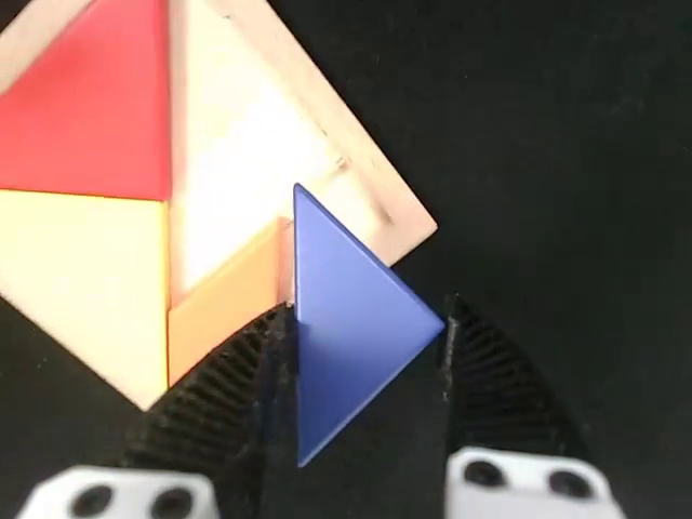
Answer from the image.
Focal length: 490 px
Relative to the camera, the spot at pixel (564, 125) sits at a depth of 16 centimeters.
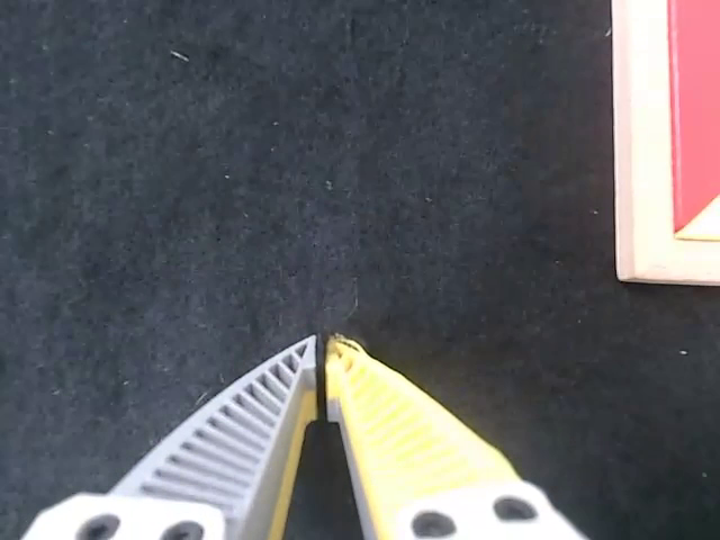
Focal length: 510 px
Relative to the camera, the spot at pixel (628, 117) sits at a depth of 13 centimeters.
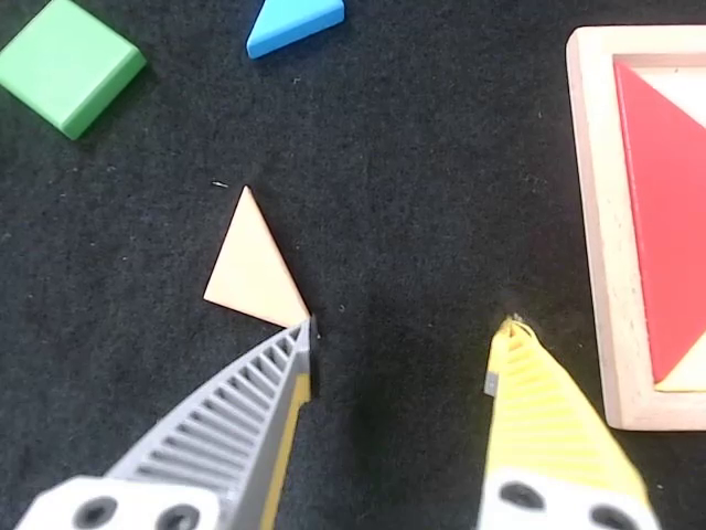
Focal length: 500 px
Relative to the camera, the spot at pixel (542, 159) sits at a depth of 15 centimeters.
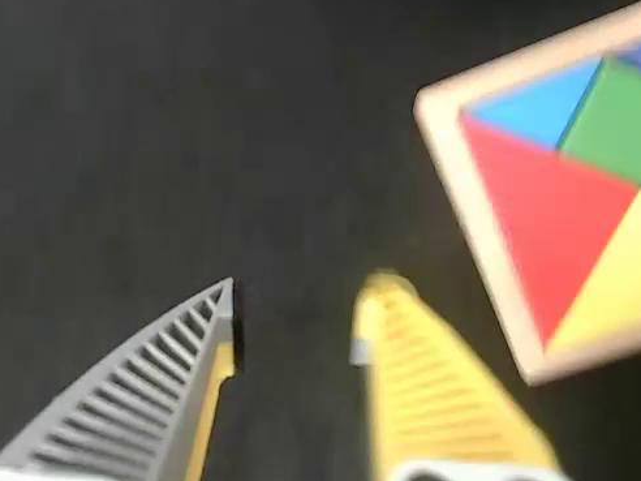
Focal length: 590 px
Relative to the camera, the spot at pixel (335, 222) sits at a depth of 23 centimeters.
